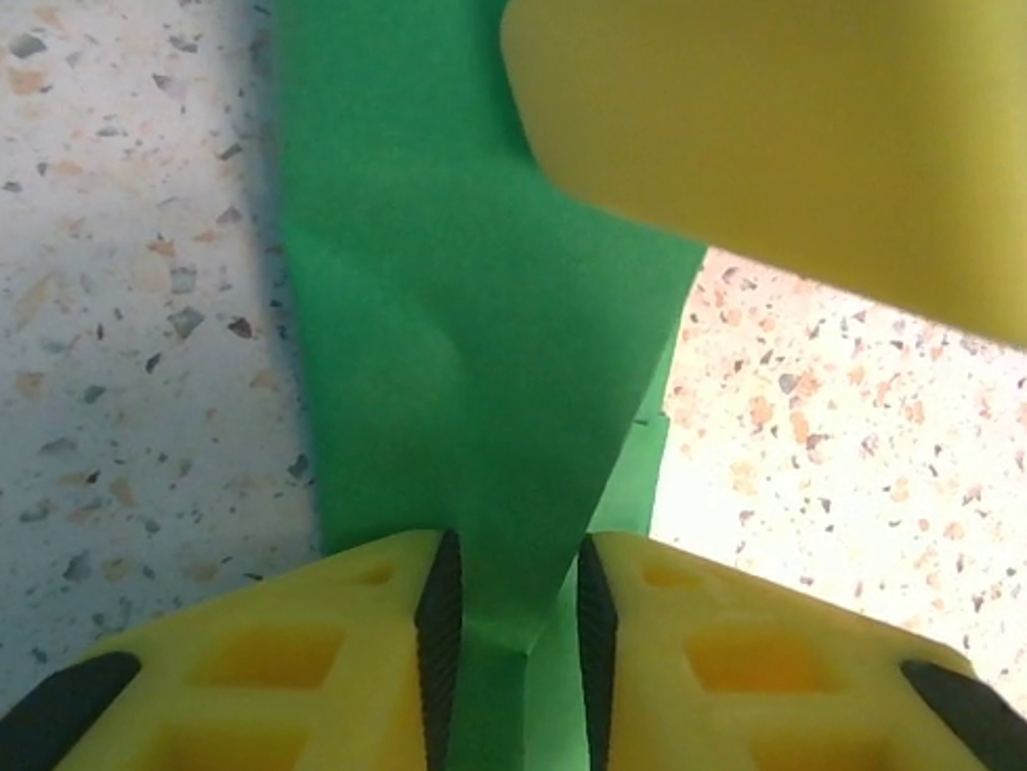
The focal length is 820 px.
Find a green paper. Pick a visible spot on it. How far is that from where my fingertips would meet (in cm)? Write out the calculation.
Where the fingertips would meet: pixel (517, 572), depth ≈ 9.3 cm
Green paper: pixel (486, 320), depth ≈ 8.3 cm
Forward = object depth - fingertip depth = 8.3 - 9.3 = -1.0 cm
Right of the fingertips ≈ -0.3 cm
Down from the fingertips ≈ -2.9 cm
Total distance = √(forward² + right² + down²) = √((-1.0)² + (-0.3)² + (-2.9)²) = 3.1 cm
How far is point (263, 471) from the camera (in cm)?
8.8
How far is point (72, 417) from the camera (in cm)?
8.2
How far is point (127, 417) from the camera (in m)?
0.08
